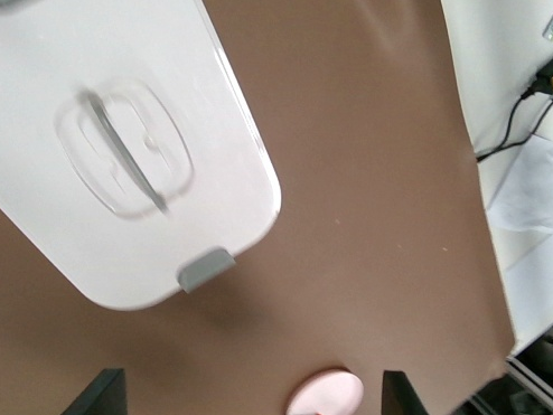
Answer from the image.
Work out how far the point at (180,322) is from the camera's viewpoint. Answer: ~689 millimetres
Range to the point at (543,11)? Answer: ~735 millimetres
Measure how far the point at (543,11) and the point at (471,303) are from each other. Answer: ~621 millimetres
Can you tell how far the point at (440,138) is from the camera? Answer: ~753 millimetres
